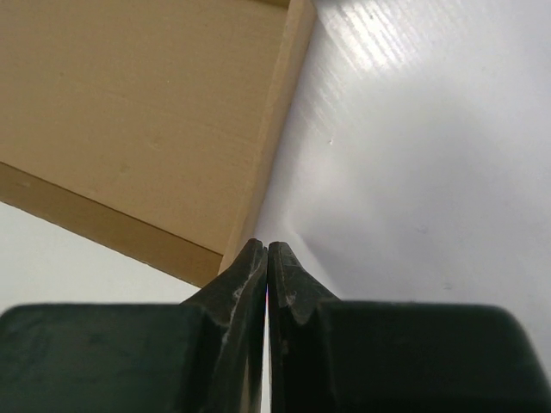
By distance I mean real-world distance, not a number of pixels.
point-to-point distance the spot at (306, 246)–the spot at (204, 101): 0.092 meters
viewer distance to the box wall at (147, 113): 0.182 meters
3D dist the spot at (350, 197) to the box wall at (147, 113): 0.116 meters
distance from camera to the spot at (380, 133): 0.153 meters
the spot at (204, 101) observed depth: 0.171 meters
the spot at (350, 197) camera distance: 0.166 meters
